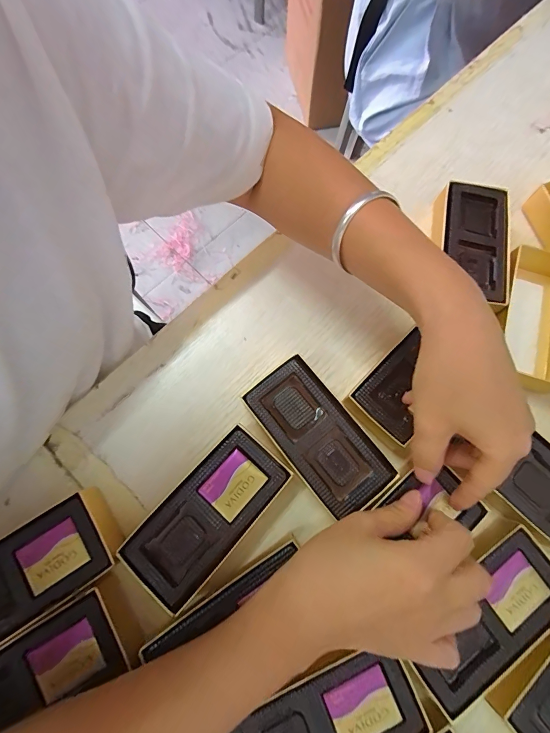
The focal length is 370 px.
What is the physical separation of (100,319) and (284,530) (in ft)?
0.67

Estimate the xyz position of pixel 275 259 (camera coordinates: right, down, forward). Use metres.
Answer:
(0.001, -0.099, 0.334)

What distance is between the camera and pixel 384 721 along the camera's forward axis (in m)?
0.23

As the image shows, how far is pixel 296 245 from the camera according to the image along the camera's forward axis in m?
0.34

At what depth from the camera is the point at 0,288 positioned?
7.64 inches

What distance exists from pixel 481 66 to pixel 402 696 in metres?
0.58

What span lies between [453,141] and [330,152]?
20.8 centimetres

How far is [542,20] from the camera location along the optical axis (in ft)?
1.35

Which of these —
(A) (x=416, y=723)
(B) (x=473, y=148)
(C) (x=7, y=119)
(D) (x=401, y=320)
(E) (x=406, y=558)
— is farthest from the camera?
(B) (x=473, y=148)

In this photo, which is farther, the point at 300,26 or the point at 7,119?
the point at 300,26

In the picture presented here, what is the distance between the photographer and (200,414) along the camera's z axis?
306 millimetres

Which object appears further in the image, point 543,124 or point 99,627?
point 543,124

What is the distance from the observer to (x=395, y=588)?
194 mm

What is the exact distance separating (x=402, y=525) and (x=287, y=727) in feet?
0.46

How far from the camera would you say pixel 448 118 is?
15.00 inches

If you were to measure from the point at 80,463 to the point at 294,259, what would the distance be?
0.24 metres

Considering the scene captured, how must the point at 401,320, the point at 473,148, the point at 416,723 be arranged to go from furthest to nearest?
the point at 473,148 > the point at 401,320 > the point at 416,723

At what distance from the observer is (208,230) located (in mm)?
1171

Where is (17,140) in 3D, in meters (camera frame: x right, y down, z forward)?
(-0.118, -0.104, 0.168)

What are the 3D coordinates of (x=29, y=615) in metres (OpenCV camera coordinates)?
(-0.155, 0.157, 0.243)

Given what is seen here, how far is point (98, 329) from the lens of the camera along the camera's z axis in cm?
26.6

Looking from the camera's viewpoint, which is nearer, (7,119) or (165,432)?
(7,119)

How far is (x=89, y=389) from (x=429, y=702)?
1.042 feet
